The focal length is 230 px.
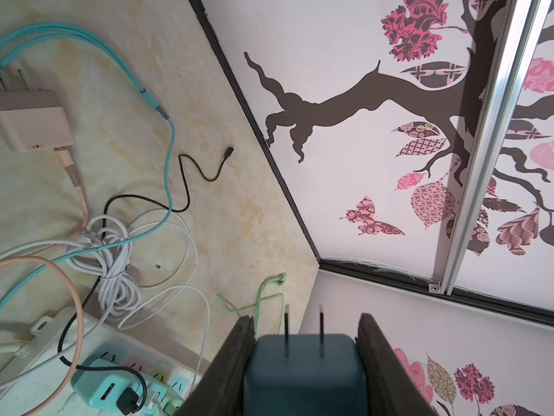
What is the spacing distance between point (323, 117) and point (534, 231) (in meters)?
0.489

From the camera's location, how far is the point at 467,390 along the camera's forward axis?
1.902ft

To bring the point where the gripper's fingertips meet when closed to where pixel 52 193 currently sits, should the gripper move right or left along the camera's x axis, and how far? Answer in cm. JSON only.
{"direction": "left", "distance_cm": 23.1}

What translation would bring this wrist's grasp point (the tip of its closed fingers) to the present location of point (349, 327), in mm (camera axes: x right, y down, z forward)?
(242, 332, 687)

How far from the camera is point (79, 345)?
0.247 metres

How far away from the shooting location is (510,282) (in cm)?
56.3

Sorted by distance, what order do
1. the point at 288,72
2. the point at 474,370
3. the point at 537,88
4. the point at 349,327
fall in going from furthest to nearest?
1. the point at 349,327
2. the point at 474,370
3. the point at 288,72
4. the point at 537,88

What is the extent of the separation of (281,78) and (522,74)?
13.77 inches

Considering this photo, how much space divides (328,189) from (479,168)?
1.114 feet

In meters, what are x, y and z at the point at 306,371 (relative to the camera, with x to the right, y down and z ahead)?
(0.010, 0.047, 0.072)

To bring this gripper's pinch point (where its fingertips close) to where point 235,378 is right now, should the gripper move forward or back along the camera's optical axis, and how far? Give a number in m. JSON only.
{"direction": "back", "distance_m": 0.022}

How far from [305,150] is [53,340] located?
47.9 cm

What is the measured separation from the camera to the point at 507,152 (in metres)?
0.344

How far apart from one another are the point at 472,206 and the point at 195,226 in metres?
0.498

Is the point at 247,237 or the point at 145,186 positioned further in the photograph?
the point at 247,237

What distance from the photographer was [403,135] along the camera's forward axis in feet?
1.356

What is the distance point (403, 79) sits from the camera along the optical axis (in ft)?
1.127

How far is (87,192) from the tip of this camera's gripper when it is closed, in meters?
0.290

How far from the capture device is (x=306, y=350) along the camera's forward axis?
0.081 m

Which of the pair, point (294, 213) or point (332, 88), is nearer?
point (332, 88)

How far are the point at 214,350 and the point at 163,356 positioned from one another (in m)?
0.141

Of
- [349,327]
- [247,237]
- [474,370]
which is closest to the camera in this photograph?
[247,237]

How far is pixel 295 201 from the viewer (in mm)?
713

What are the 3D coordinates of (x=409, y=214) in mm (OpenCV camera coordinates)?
(343, 15, 565)

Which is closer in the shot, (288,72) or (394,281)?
(288,72)

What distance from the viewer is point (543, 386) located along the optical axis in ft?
1.721

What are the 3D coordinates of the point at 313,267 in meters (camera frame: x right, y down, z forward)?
(0.137, 0.199, 0.834)
